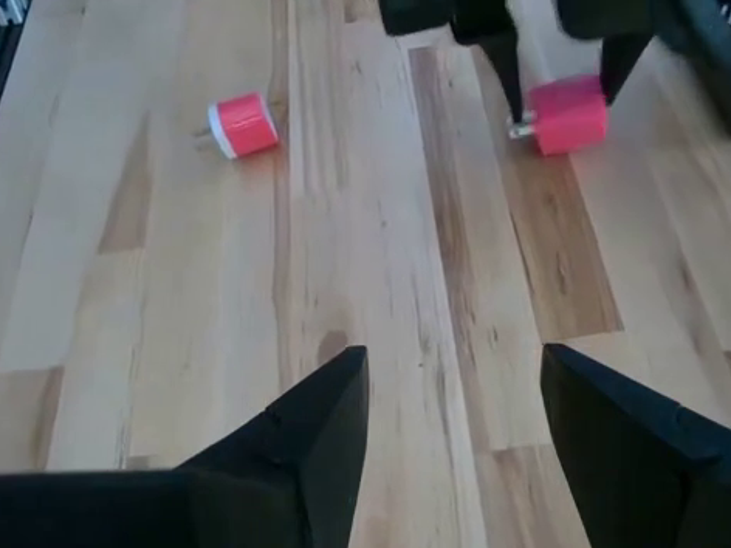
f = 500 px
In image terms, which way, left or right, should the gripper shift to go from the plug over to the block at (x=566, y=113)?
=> right
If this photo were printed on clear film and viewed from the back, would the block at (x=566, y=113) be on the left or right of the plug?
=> left
